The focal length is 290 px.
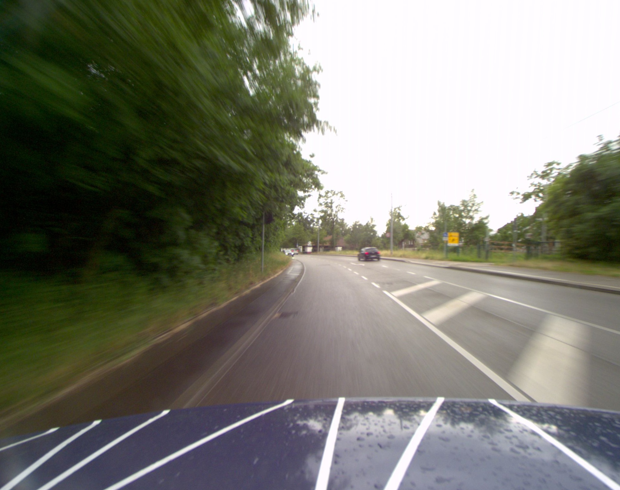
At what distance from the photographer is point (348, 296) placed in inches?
389

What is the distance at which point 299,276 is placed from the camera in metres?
16.9

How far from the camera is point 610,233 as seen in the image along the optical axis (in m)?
11.9

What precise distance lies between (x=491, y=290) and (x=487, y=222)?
24381mm

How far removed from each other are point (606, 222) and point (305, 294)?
13833mm

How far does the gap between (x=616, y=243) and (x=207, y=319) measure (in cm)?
1779

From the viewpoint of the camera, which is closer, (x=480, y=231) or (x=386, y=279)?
(x=386, y=279)

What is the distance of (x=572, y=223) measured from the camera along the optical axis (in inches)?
549

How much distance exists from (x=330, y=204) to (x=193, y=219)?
65.9 metres

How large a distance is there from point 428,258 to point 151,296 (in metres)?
26.2

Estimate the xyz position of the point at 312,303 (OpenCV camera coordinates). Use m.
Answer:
(0.12, 1.80, 8.97)

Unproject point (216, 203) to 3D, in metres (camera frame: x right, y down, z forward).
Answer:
(-2.42, -1.08, 8.15)

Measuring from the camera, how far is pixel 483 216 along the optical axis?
29.1 m

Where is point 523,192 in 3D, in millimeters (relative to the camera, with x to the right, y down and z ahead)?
(41636, -10189, 52757)

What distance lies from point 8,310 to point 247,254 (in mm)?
12262

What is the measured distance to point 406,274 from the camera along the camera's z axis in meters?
15.8

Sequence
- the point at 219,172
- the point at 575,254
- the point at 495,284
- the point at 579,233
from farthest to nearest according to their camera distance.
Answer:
the point at 575,254 > the point at 579,233 > the point at 495,284 > the point at 219,172

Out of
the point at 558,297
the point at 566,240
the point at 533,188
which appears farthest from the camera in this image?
the point at 533,188

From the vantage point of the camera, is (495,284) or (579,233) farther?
(579,233)

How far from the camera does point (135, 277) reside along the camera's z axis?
7658mm

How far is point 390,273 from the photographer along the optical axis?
16959 mm

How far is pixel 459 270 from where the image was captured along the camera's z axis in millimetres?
16035

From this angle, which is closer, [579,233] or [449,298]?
[449,298]
